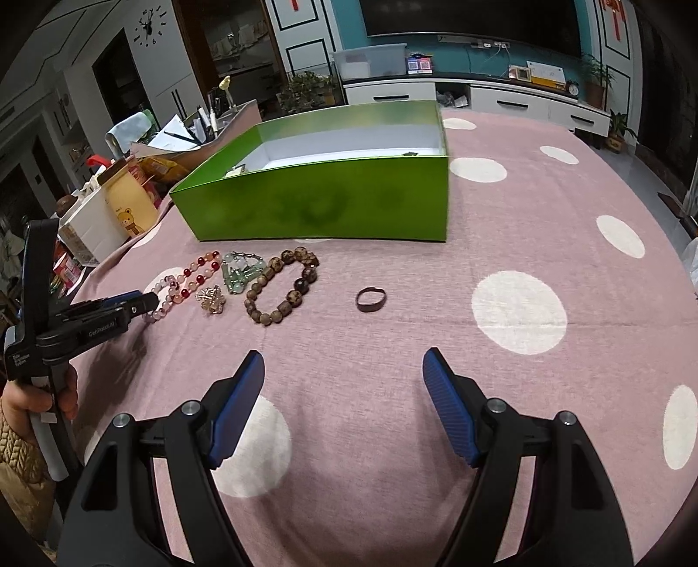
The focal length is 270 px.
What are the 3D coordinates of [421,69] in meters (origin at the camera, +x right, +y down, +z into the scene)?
(0.504, -1.419, 1.306)

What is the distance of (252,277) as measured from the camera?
22.2 centimetres

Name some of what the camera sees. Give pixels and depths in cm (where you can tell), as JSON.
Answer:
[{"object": "green box", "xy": [314, 210], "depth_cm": 21.3}, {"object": "ring", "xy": [371, 299]}]

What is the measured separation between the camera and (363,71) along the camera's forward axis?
136.1 centimetres

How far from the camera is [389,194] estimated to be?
0.604 ft

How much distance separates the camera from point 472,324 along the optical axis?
6.07 inches

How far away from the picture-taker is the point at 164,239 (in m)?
0.324

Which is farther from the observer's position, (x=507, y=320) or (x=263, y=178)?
(x=263, y=178)

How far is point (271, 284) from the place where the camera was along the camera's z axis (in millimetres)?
214

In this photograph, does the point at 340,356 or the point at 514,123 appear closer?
the point at 340,356

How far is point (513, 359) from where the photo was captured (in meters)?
0.132

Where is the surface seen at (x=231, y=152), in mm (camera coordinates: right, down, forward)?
(-159, -182, 319)

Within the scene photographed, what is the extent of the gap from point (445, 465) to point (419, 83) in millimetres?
1883

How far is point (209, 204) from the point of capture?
234 millimetres

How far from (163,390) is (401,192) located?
234 millimetres

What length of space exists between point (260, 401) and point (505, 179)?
1.060 ft

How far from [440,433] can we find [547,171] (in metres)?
0.343

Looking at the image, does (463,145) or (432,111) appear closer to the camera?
(432,111)
